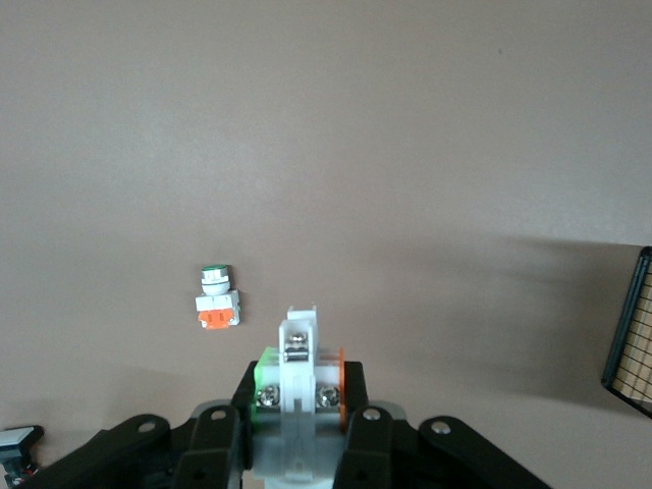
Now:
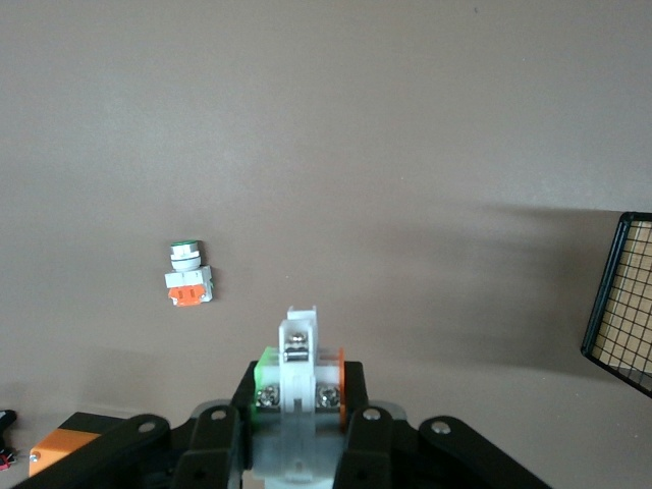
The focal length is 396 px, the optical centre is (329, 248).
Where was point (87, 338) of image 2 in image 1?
[115, 357]
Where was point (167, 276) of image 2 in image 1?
[198, 300]
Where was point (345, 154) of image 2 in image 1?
[372, 185]
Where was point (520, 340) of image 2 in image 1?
[540, 370]
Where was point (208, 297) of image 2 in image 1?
[236, 321]
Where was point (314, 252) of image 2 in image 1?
[339, 279]
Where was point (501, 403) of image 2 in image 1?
[521, 433]
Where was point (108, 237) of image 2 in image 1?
[141, 260]
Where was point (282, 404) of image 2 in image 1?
moved
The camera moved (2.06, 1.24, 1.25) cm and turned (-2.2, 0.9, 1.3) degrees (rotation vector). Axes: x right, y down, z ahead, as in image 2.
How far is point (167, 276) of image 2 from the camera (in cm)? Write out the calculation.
Match in image 1: (198, 300)
Lens distortion: small
With the camera's turn undone = (198, 300) rotated by (2.2, -0.9, -1.3) degrees = (193, 288)
Disparity in x = 193 - 167 = 26 px
Pixels from centre = 193 - 329 = -136 px
Depth = (focal length * move right - pixels from centre * move ahead) / disparity = (396 * 2.06 - (-136) * 1.25) / 26 = (815.76 - (-170)) / 26 = 985.76 / 26 = 37.9 cm
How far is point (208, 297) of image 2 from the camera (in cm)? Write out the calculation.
Match in image 1: (236, 321)
Lens distortion: small
With the camera's turn undone = (236, 321) rotated by (2.2, -0.9, -1.3) degrees = (232, 308)
Disparity in x = 232 - 208 = 24 px
Pixels from centre = 232 - 329 = -97 px
Depth = (focal length * move right - pixels from centre * move ahead) / disparity = (396 * 2.06 - (-97) * 1.25) / 24 = (815.76 - (-121.25)) / 24 = 937.01 / 24 = 39.0 cm
